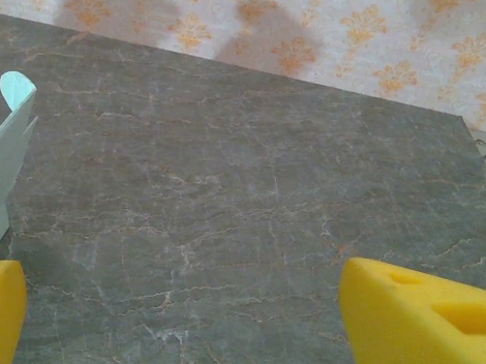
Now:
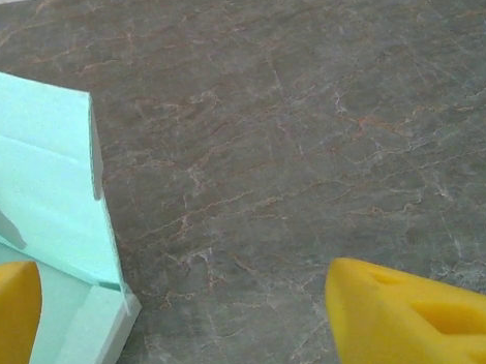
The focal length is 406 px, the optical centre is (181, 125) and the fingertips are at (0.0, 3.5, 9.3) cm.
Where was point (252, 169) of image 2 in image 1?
[239, 264]
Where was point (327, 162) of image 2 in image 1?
[305, 279]
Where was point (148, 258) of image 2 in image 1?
[126, 324]
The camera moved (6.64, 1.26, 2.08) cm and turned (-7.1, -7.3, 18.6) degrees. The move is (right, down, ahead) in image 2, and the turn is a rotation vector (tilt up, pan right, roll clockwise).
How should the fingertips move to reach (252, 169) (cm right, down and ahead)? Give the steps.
In image 1: (239, 264)
Lens distortion: small
With the camera's turn undone = (239, 264) rotated by (7.1, 7.3, -18.6) degrees = (323, 180)
Disparity in x = 323 - 252 = 71 px
Pixels from centre = 323 - 181 = 142 px
Depth = (focal length × move right - pixels from centre × move ahead) / disparity = (406 × 6.64 - 142 × 2.08) / 71 = (2695.84 - 295.36) / 71 = 2400.48 / 71 = 33.8 cm
Right of the camera = (x - centre x) × depth / focal length = (252 - 181) × 33.8 / 406 = 5.9 cm
Down from the camera = (y - centre y) × depth / focal length = (169 - 125) × 33.8 / 406 = 3.7 cm
From the fingertips = (right, down, depth) - fingertips = (5.9, 3.7, 33.8) - (0.0, 3.5, 9.3) = (5.9, 0.2, 24.5) cm
Would the fingertips close on that exact spot? no
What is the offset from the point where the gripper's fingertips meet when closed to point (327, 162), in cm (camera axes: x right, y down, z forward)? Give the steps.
In image 1: (305, 279)
Lens distortion: small
With the camera's turn undone = (305, 279) rotated by (7.1, 7.3, -18.6) degrees = (395, 175)
Disparity in x = 395 - 327 = 68 px
Pixels from centre = 395 - 181 = 214 px
Depth = (focal length × move right - pixels from centre × move ahead) / disparity = (406 × 6.64 - 214 × 2.08) / 68 = (2695.84 - 445.12) / 68 = 2250.72 / 68 = 33.1 cm
Right of the camera = (x - centre x) × depth / focal length = (327 - 181) × 33.1 / 406 = 11.9 cm
Down from the camera = (y - centre y) × depth / focal length = (162 - 125) × 33.1 / 406 = 3.0 cm
From the fingertips = (right, down, depth) - fingertips = (11.9, 3.0, 33.1) - (0.0, 3.5, 9.3) = (11.9, -0.5, 23.8) cm
Would the fingertips close on that exact spot? no
